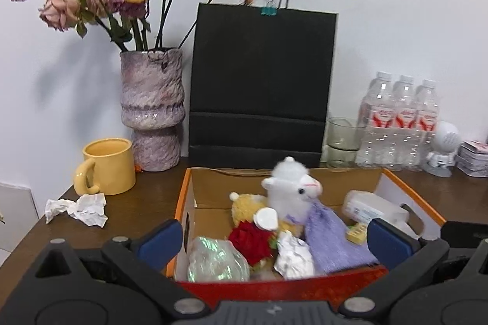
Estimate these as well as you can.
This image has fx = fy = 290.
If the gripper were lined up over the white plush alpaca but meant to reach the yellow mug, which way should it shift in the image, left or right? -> Left
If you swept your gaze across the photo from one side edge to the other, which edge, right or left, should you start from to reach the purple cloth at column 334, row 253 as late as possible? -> Left
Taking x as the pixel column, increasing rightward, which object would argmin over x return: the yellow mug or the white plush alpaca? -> The yellow mug
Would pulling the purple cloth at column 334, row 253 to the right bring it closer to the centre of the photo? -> No
